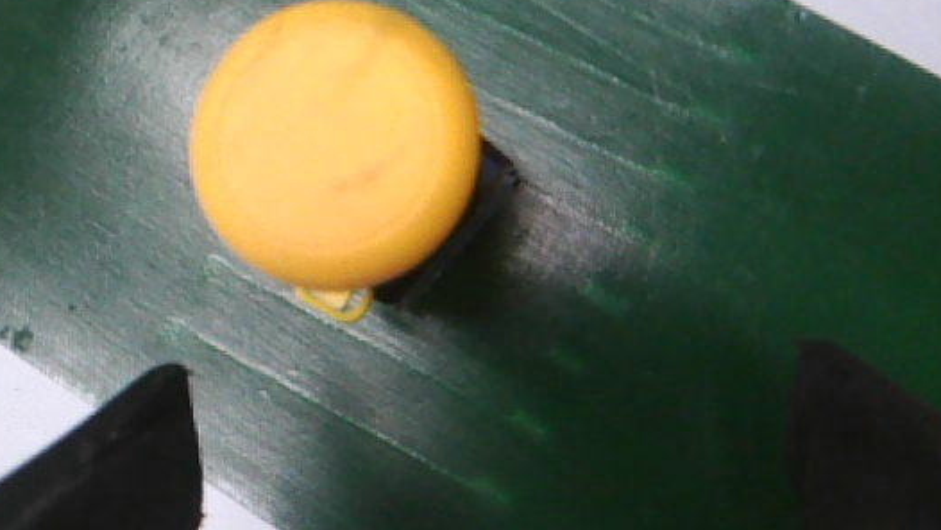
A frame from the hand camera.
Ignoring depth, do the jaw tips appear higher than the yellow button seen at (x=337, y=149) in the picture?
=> No.
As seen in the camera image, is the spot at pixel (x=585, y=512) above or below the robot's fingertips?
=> Below.
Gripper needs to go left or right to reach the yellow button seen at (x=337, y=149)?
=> Left.
